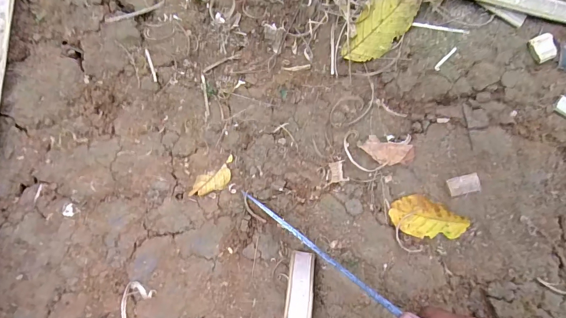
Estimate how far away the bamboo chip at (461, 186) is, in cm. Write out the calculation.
Endpoints: (447, 188), (480, 180)
Physical size ≈ 3.8 cm
Apparent size = √((480 - 447)² + (188 - 180)²) = 34 px
Focal length ≈ 340 px
Distance = focal length · physical size / apparent size = 340 · 3.8 / 34 = 38.0 cm
